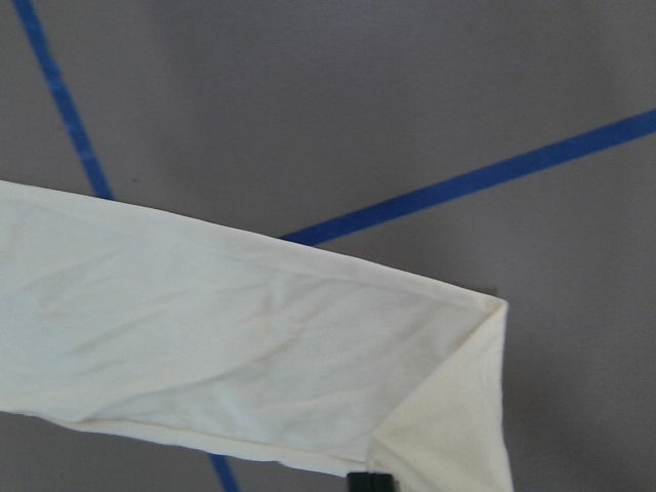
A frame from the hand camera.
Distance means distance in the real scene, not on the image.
Prompt: How far apart, point to point, are point [253, 39] and point [642, 212]?
Response: About 20.6 centimeters.

Prompt: What's the distance from my viewpoint to point [253, 39]?
Response: About 23.8 centimeters.

Prompt: Quick one: depth of point [186, 148]?
Response: About 25.5 centimeters.

